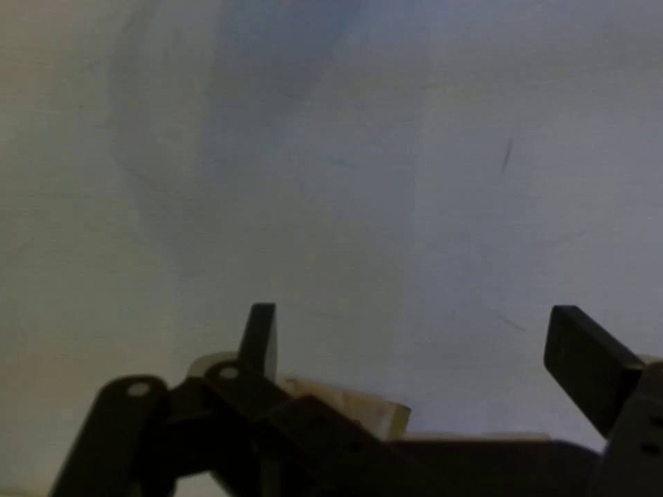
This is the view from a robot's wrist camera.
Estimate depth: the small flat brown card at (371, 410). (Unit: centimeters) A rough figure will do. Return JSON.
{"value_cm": 20}
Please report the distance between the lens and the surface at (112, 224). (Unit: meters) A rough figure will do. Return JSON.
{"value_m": 0.19}
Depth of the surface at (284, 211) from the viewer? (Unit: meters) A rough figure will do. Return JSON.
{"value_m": 0.19}
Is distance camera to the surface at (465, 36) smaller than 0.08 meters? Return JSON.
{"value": false}
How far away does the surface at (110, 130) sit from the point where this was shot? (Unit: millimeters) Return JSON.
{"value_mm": 180}
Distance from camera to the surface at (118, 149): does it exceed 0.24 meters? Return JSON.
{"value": false}
